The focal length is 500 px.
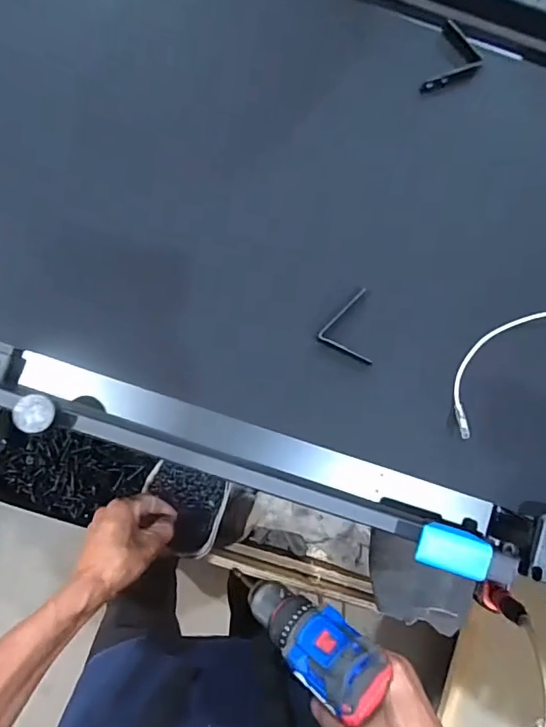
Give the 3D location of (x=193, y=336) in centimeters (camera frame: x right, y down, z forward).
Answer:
(-9.4, -3.2, 59.2)

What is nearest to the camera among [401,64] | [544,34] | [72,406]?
[72,406]

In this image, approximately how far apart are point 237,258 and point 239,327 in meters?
0.082

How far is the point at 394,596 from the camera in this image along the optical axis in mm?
446

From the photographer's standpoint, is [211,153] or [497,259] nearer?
[497,259]

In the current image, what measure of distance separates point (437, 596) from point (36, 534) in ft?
3.569

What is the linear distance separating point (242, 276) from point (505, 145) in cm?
30.4

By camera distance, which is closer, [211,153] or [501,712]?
[211,153]

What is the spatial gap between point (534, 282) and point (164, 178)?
1.316ft

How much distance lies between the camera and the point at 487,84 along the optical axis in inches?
19.18

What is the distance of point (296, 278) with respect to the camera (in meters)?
0.593

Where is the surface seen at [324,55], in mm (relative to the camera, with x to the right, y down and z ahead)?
(56, -333, 541)

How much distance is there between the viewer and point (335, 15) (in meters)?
0.523

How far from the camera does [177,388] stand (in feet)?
1.909

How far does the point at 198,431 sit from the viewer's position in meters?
0.476

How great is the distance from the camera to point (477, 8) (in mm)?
473

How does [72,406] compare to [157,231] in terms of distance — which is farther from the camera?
[157,231]

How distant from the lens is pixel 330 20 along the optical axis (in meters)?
0.526

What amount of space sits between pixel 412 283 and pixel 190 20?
36.8cm

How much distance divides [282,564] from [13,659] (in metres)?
0.385

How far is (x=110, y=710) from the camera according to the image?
54.7cm

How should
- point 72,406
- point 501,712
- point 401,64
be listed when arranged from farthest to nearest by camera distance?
point 501,712, point 401,64, point 72,406

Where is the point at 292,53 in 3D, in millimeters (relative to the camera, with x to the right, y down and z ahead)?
(21, -338, 545)
